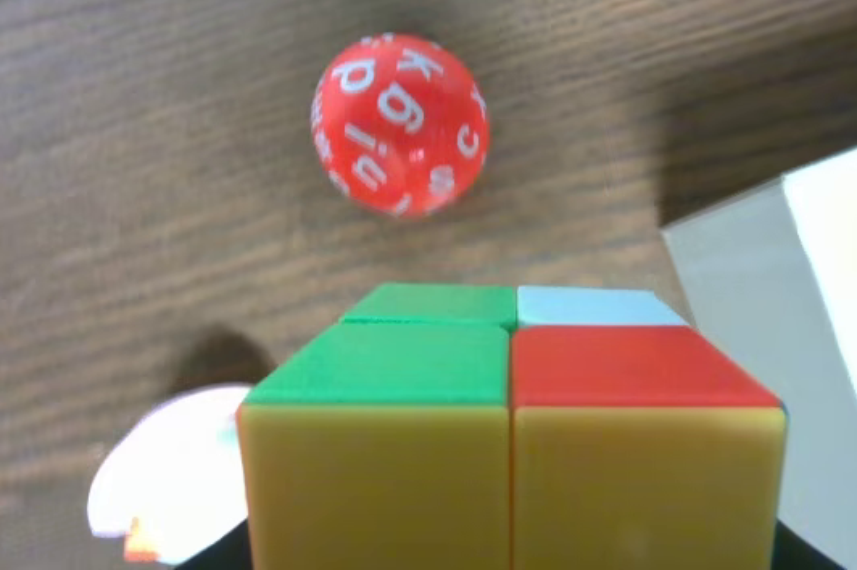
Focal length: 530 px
Would the colour cube at <501, 427> need a longer hook than the red toy to pull it in to the camera?
A: yes B: no
B

Would it be incorrect to say the colour cube at <501, 427> sits farther from the lens than the red toy?
A: yes B: no
A

If the picture loses rows of pixels from its bottom, does the colour cube at <501, 427> outlast the red toy?
A: yes B: no
B

Viewed upside down, would the red toy look lower in the photo than the colour cube at <501, 427>?
A: yes B: no
A

